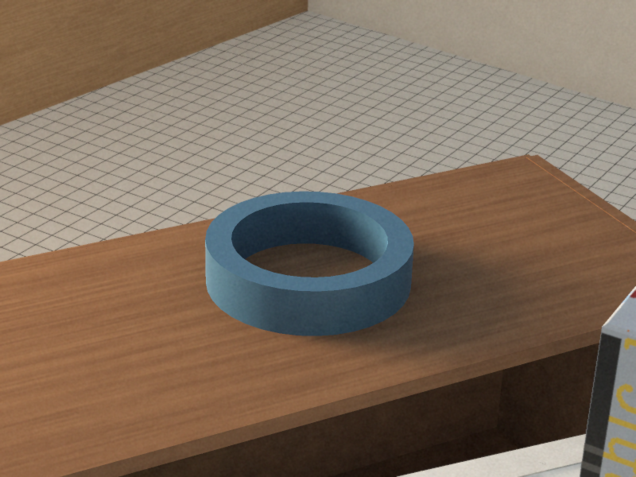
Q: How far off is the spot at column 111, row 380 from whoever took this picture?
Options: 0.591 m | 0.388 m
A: 0.591 m
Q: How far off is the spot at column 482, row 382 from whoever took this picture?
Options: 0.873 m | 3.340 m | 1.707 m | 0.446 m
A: 0.873 m
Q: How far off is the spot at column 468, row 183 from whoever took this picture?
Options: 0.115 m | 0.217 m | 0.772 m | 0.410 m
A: 0.772 m
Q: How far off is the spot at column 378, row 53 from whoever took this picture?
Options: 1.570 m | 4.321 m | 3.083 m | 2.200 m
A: 4.321 m
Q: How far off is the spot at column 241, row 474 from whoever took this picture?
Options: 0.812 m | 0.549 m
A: 0.812 m
